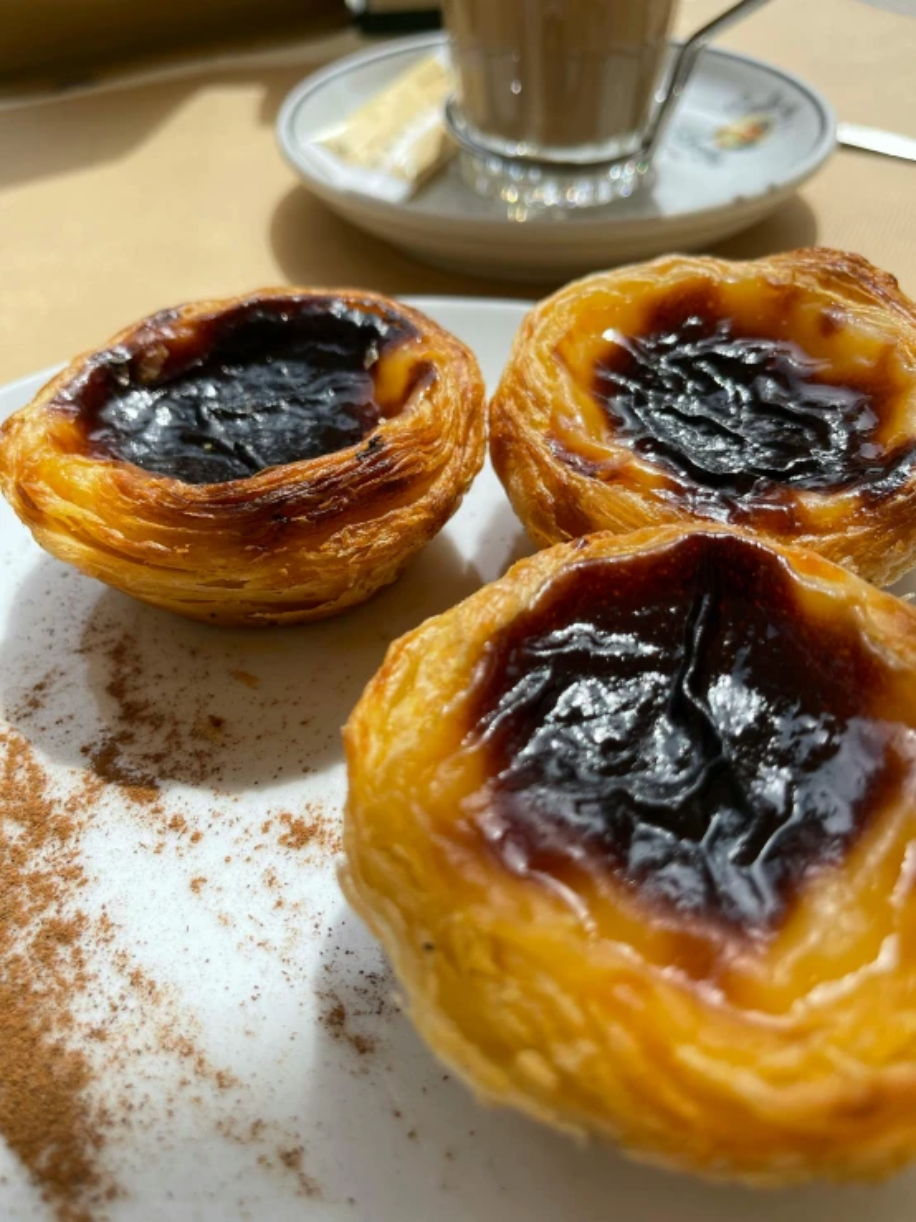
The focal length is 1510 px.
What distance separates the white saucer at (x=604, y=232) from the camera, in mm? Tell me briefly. In this image, the depth of the white saucer at (x=604, y=232) is roughly 376mm.
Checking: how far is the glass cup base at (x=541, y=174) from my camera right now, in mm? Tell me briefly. The glass cup base at (x=541, y=174) has a depth from the camera of 410mm.
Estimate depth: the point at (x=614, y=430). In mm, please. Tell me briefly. The distance between the lens and the point at (x=614, y=430) is 312mm.
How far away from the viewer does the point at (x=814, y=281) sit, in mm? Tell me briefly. Looking through the camera, the point at (x=814, y=281) is about 329mm away.
